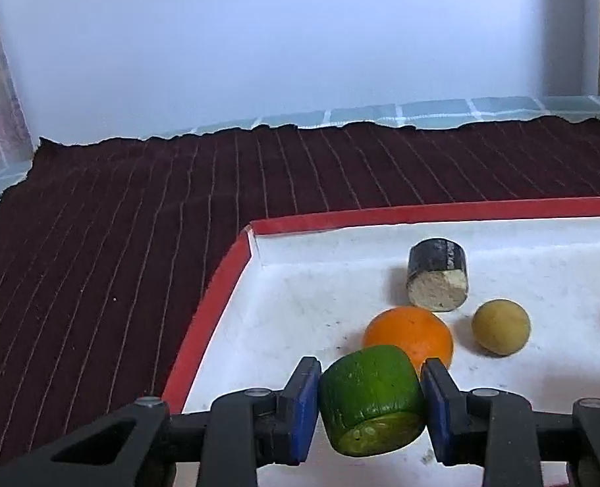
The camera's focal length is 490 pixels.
What's the z-distance of the red-rimmed tray at pixel <217, 299> from the camera? I need it in mm. Format: JSON
Answer:
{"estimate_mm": 270}
distance from camera to the spot at <377, 289>? I need it in mm. Format: JSON
Answer:
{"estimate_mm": 296}
The cut green fruit at pixel <373, 397>: more than 51 mm from the lens or not? Format: JSON
Answer:
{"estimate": true}
What's the distance to the spot at <149, 340> from the camera position? I need it in mm. Format: JSON
Answer:
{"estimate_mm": 292}
Which one's nearer, the spot at <49, 401> or the spot at <381, 369>? Format: JSON
Answer:
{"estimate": "spot at <381, 369>"}
